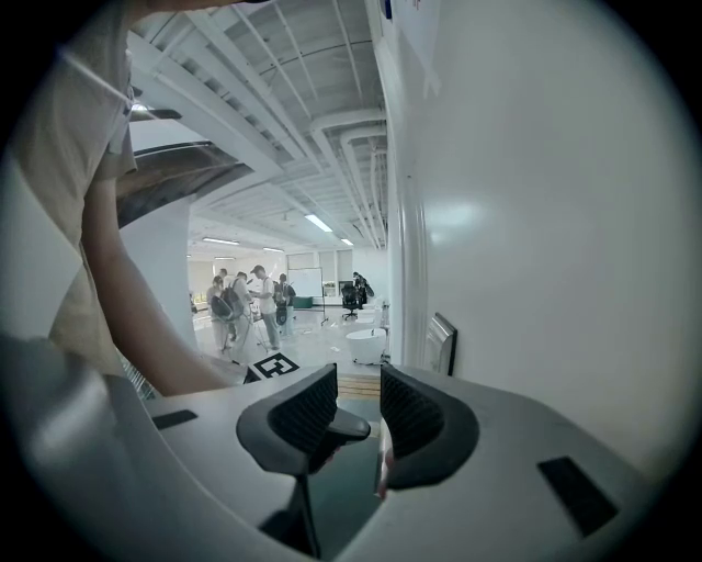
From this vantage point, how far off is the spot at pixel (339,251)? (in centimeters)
459 cm
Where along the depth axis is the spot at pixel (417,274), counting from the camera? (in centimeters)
29 cm
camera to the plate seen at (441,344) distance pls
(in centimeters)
16 cm
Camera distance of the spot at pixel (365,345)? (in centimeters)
254 cm
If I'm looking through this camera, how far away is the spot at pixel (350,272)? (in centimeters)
466 cm
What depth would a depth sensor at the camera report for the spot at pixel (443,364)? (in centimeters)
15 cm
